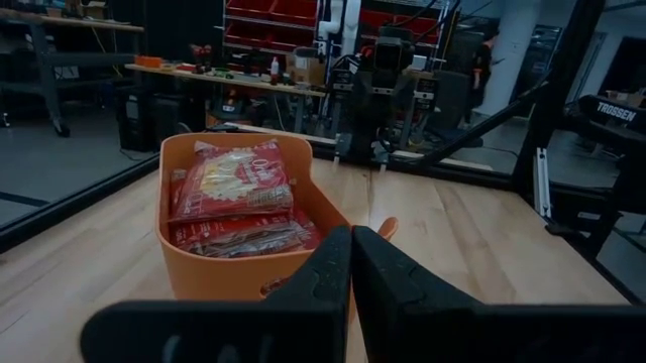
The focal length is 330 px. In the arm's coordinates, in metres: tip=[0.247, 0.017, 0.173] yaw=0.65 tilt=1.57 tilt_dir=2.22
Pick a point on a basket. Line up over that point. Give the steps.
Basket: at (207, 278)
Where the gripper would land: below the image
Error right in the image ≈ -0.073 m
Error up in the image ≈ 0.071 m
Image right, in the arm's axes = (cos(yaw), sin(yaw)) = (cos(0.65), sin(0.65)) = (0.796, 0.605)
Image up, in the arm's axes = (-sin(yaw), cos(yaw)) = (-0.605, 0.796)
Move = error right * image right + error up * image up = -0.073 * (0.796, 0.605) + 0.071 * (-0.605, 0.796) = (-0.101, 0.012) m
Goal = tip + move = (0.247, 0.017) + (-0.101, 0.012) = (0.146, 0.029) m
Distance to move = sqrt((-0.101)^2 + 0.012^2) = 0.102 m
Lined up before moving (within 0.02 m)? 0.102 >= 0.02, so no
